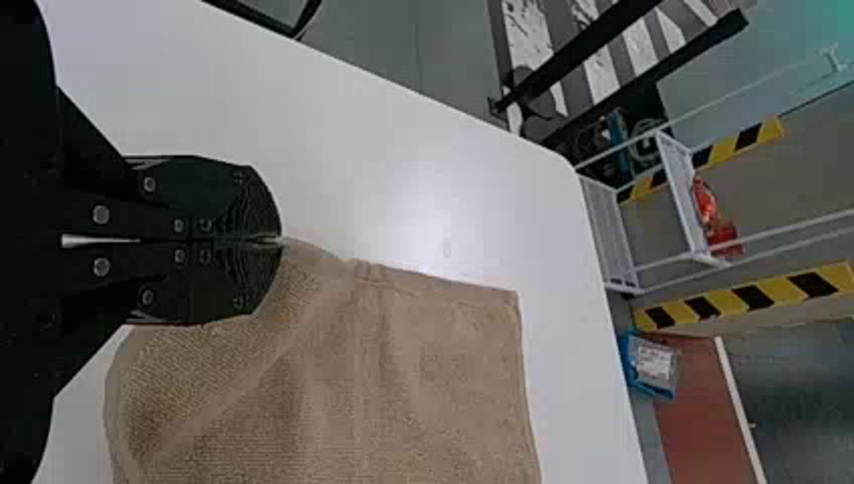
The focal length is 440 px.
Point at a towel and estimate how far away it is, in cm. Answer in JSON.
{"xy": [353, 386], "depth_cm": 29.2}
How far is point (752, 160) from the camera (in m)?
1.77
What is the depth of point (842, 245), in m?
1.50
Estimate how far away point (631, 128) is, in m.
2.33
